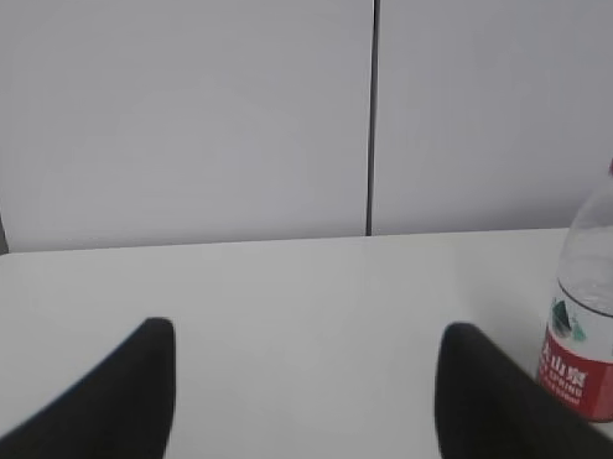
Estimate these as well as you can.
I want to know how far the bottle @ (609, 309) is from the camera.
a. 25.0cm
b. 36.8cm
b. 36.8cm
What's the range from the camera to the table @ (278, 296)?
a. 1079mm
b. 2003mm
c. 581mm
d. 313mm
c. 581mm
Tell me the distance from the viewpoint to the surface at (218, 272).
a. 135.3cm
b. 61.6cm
b. 61.6cm
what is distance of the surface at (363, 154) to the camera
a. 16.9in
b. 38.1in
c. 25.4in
c. 25.4in
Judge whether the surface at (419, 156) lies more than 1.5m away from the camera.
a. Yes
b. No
b. No
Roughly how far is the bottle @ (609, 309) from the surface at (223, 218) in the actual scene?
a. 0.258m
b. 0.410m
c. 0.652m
b. 0.410m
